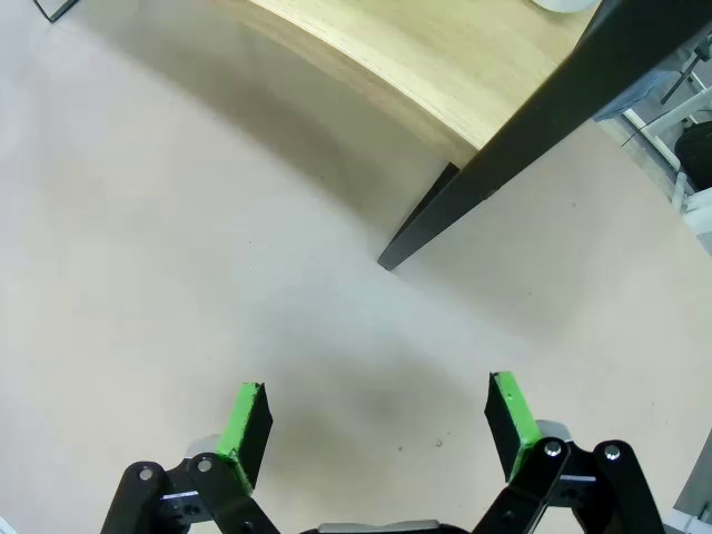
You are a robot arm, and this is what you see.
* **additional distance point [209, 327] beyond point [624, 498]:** 17.0 centimetres
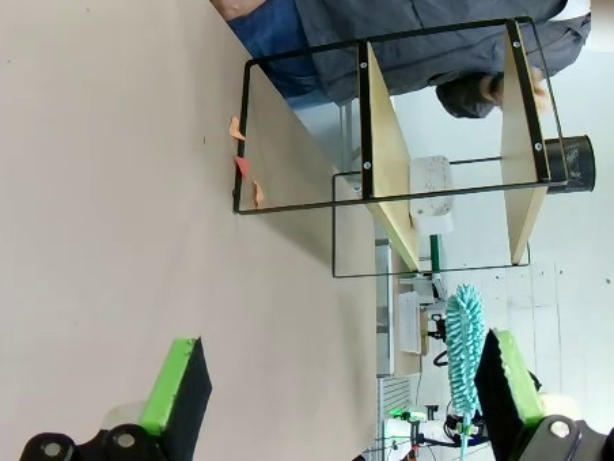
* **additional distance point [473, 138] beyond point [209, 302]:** 259.0 centimetres
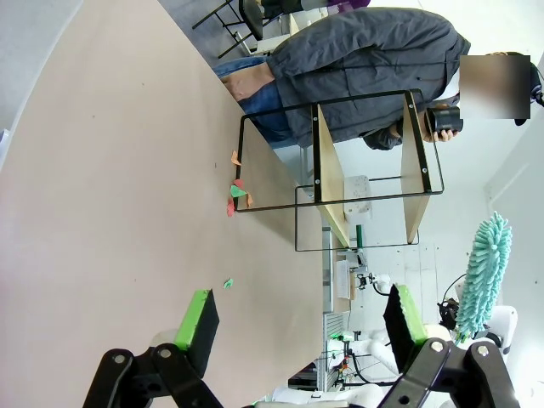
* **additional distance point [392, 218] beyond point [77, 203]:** 327.9 centimetres
